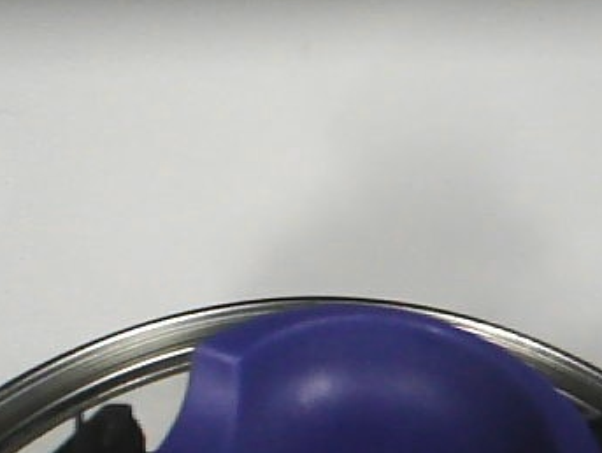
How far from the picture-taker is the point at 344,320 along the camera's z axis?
4.62 inches

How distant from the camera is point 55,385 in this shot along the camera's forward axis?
174 mm

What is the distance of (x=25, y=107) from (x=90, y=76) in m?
0.031

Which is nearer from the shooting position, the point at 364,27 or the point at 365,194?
the point at 364,27

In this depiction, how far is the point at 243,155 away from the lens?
0.406 m

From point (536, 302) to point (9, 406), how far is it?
1.172ft

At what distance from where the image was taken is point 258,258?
0.438m

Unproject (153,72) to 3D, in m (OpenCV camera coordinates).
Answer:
(-0.064, -0.067, 0.381)

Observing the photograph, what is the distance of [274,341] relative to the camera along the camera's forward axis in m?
0.114

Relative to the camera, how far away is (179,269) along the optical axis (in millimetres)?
435

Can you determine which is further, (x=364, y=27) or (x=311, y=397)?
(x=364, y=27)

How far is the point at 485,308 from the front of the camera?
472mm

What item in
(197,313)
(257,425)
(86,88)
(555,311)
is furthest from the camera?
(555,311)

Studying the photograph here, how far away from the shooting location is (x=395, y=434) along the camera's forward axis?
0.112 metres

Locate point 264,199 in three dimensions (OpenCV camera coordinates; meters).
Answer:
(-0.018, -0.013, 0.420)

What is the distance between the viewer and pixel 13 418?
17.0cm

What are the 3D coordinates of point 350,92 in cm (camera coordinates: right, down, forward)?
(2.3, -6.2, 39.7)

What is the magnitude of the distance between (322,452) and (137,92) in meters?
0.297

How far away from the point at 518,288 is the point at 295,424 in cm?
37.7

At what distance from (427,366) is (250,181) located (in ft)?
0.996

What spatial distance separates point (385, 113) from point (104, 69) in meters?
0.127

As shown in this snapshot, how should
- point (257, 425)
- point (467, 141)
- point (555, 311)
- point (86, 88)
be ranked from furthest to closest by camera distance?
point (555, 311)
point (467, 141)
point (86, 88)
point (257, 425)

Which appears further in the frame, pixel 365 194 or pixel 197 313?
pixel 365 194
